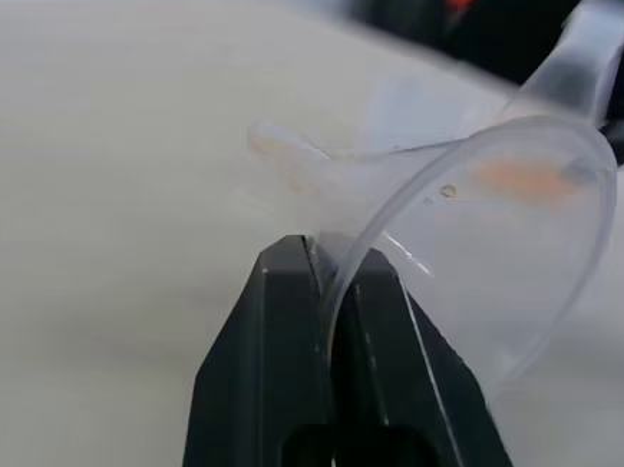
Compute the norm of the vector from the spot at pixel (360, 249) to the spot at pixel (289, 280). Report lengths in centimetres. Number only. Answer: 1.1
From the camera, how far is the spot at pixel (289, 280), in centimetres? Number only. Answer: 7.3
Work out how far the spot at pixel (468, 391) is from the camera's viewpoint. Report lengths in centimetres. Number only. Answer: 6.6
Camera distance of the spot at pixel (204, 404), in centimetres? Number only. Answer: 6.3
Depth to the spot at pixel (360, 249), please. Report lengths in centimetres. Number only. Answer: 7.7
